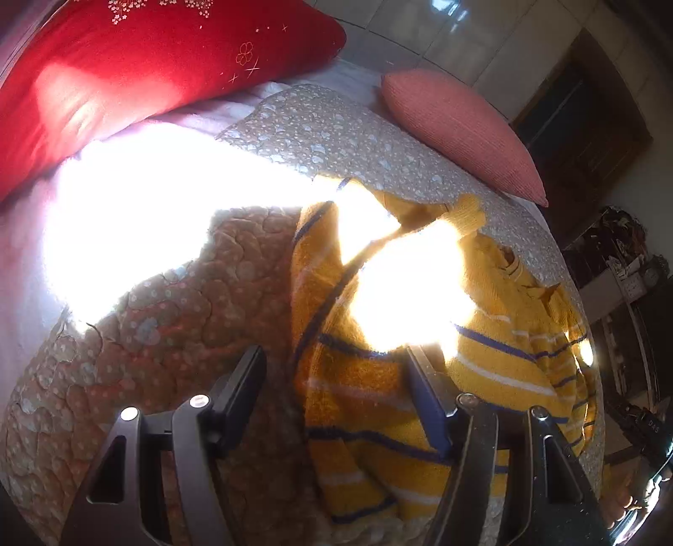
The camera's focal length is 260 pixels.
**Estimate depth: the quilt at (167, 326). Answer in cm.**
~11.0 cm

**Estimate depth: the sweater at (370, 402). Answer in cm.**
~11.3 cm

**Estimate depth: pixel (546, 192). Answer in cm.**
~206.0 cm

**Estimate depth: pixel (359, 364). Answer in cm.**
~11.9 cm

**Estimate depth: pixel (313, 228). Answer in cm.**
~16.3 cm

